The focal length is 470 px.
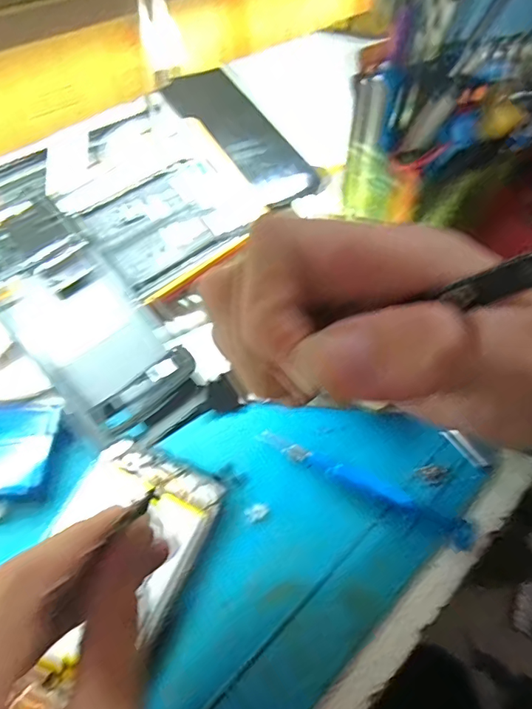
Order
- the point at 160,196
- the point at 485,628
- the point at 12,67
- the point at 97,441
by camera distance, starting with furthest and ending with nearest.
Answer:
the point at 485,628 > the point at 160,196 > the point at 97,441 > the point at 12,67

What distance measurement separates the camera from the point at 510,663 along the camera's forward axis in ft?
3.795

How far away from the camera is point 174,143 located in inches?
13.44

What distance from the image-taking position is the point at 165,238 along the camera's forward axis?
1.042 feet

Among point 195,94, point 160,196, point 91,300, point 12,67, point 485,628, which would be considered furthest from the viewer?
point 485,628

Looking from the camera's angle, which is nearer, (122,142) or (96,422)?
(96,422)

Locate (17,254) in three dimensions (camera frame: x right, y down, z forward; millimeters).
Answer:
(-152, -61, 287)

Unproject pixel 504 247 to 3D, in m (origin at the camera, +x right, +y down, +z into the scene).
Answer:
(0.174, -0.079, 0.344)

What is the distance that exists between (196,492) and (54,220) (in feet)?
0.621

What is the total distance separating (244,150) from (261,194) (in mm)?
43

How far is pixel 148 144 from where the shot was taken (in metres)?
0.345

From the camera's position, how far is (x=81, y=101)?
0.678ft

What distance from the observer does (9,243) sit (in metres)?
0.287

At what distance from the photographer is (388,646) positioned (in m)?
0.224

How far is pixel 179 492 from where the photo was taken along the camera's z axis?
248 millimetres

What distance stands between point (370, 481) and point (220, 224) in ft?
0.641

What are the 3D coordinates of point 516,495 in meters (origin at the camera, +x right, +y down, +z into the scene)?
(0.144, 0.081, 0.271)

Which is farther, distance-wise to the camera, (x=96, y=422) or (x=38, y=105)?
(x=96, y=422)

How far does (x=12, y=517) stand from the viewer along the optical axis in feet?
0.799

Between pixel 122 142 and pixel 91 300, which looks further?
pixel 122 142

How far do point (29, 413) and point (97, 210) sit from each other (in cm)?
13.9

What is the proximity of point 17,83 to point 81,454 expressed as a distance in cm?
17.9

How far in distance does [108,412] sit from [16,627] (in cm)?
15.5
